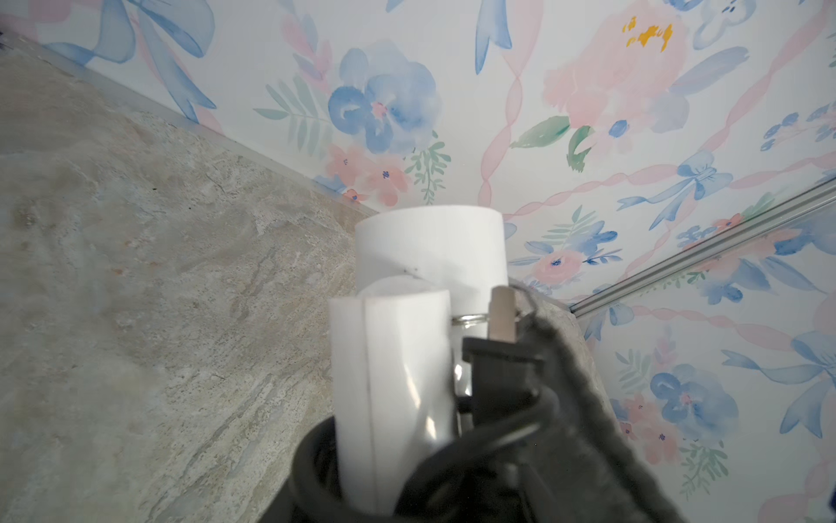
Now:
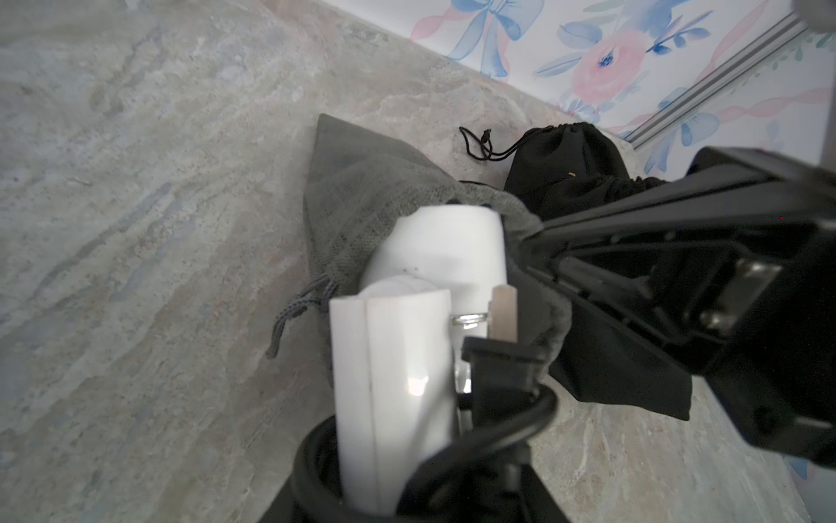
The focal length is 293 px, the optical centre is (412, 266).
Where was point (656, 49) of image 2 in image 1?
[589, 261]
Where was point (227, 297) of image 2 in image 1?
hidden
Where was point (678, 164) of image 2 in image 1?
[608, 337]
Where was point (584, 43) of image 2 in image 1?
[542, 252]
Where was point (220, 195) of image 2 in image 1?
[300, 382]
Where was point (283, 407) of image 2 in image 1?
out of view
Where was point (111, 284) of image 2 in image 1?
[229, 463]
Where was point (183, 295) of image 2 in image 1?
[271, 471]
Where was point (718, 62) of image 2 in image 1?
[629, 274]
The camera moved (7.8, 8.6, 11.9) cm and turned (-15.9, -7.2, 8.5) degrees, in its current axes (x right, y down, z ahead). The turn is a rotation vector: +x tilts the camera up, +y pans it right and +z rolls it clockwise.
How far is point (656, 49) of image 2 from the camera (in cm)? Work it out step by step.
Match in image 1: (589, 261)
Lens distortion: small, but non-square pixels can throw off triangulation
Depth by eye: about 51.7 cm
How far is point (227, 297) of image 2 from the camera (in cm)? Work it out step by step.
Match in image 1: hidden, so can't triangulate
Depth by eye: about 19.6 cm
